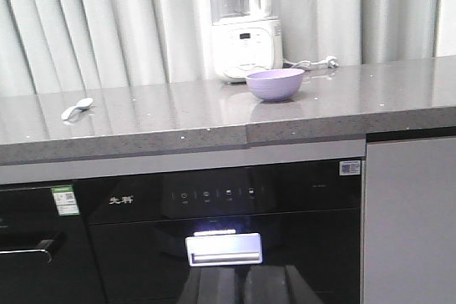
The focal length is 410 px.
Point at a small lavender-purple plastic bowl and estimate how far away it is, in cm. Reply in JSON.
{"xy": [272, 85], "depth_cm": 90.4}
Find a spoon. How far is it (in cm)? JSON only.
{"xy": [83, 104], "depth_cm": 107.7}
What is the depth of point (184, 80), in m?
1.411
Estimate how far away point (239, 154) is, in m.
0.827
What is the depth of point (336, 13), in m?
1.308
